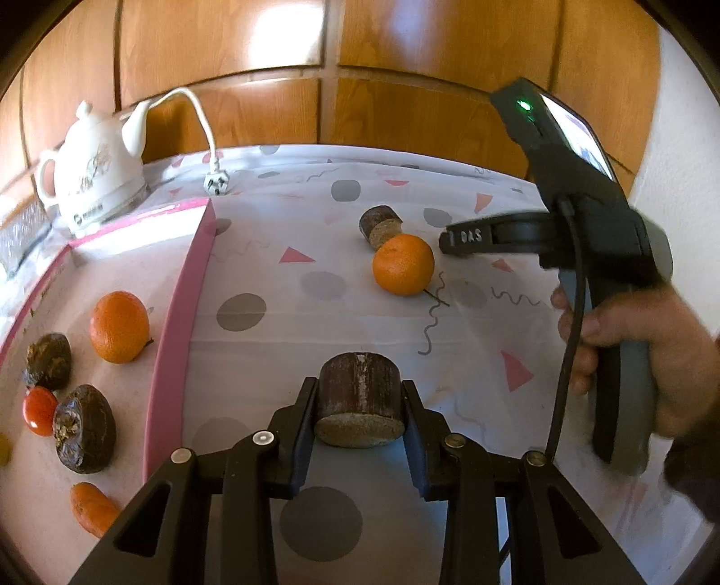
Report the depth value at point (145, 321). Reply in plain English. I'd say 11.4 cm.
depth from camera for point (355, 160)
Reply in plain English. Depth: 36.8 cm.
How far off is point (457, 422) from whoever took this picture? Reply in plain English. About 11.8 cm.
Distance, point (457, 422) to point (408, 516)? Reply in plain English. Approximately 5.1 cm.
